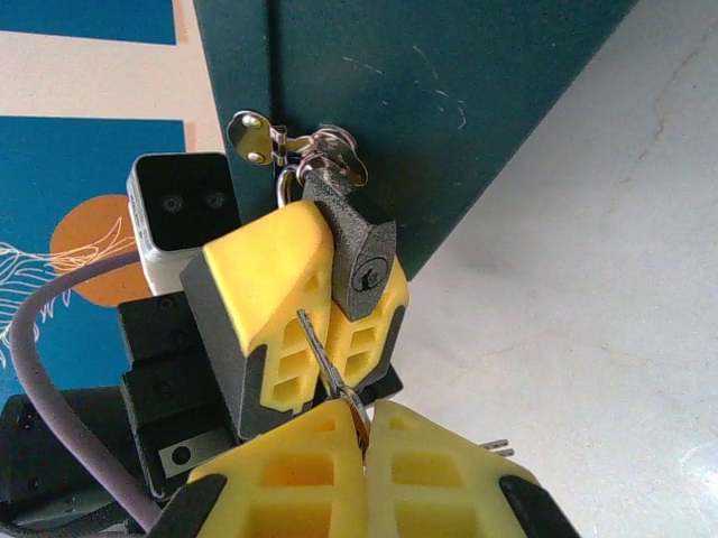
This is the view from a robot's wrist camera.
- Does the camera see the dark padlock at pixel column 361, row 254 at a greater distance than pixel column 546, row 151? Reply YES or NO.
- NO.
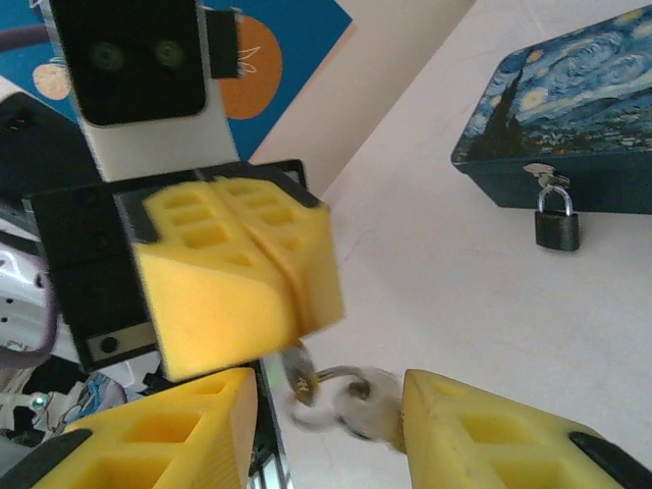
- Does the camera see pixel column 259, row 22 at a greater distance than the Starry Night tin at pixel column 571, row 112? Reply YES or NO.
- YES.
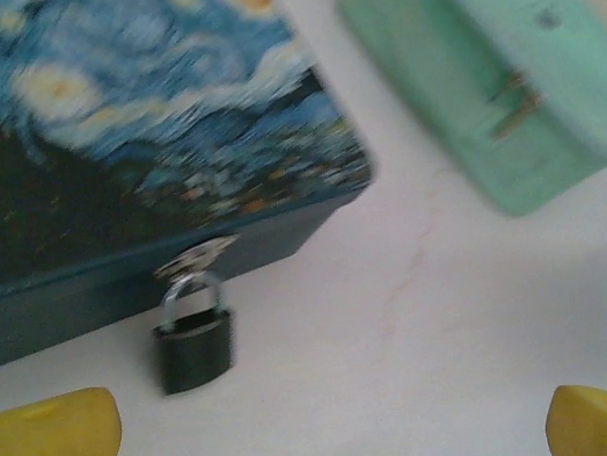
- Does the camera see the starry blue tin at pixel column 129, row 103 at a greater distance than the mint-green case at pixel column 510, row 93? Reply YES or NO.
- NO.
